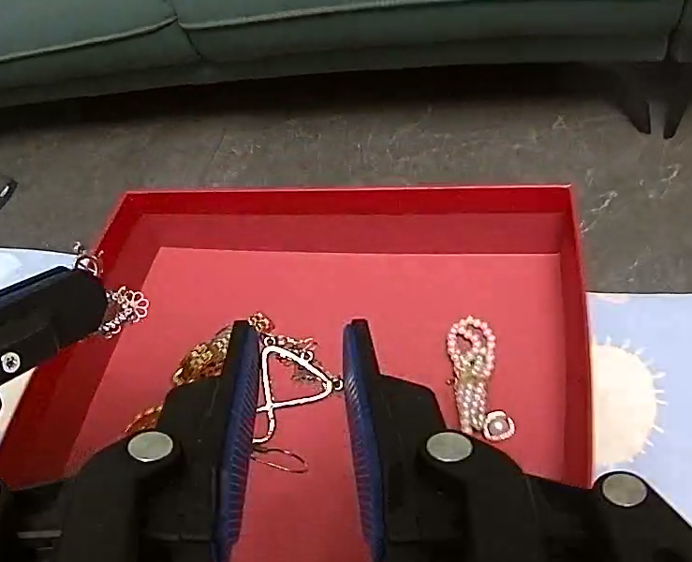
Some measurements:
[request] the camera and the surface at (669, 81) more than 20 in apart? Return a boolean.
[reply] true
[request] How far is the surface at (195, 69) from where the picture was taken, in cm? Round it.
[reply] approx. 83 cm
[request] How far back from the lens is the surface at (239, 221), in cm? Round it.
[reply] approx. 31 cm
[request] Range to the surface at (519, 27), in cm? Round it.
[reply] approx. 64 cm
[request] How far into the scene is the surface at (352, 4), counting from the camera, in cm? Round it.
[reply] approx. 66 cm
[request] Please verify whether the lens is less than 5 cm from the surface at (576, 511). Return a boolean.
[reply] false
